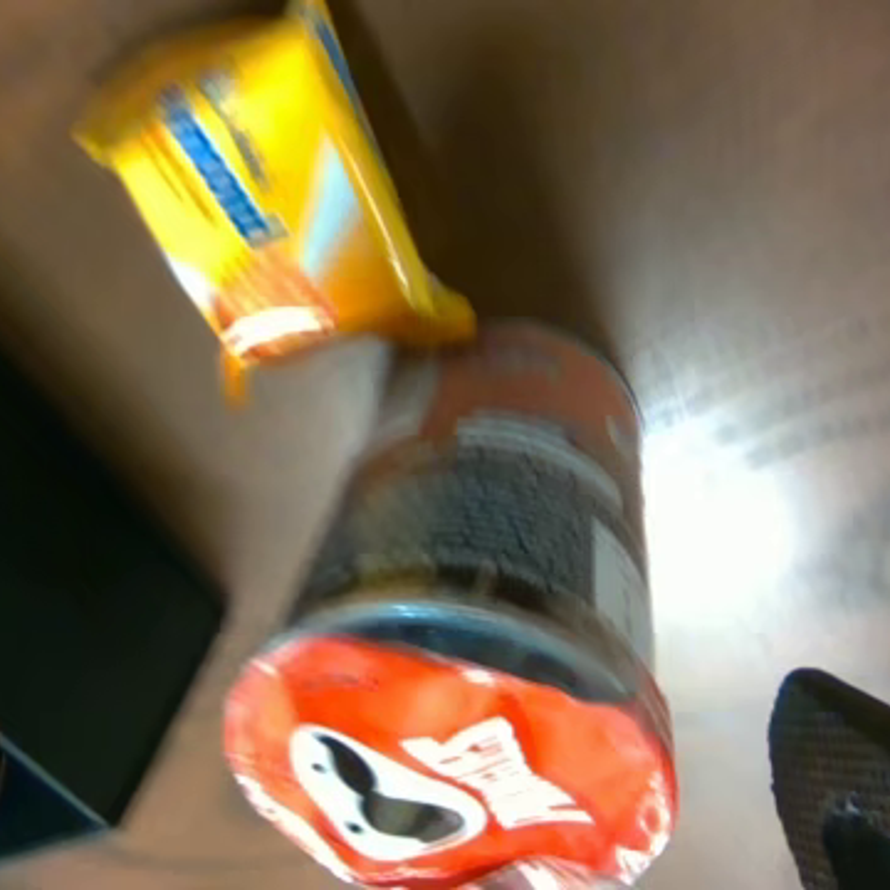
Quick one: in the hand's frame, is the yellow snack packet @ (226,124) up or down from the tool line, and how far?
6.3 cm up
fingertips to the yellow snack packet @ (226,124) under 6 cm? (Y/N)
N
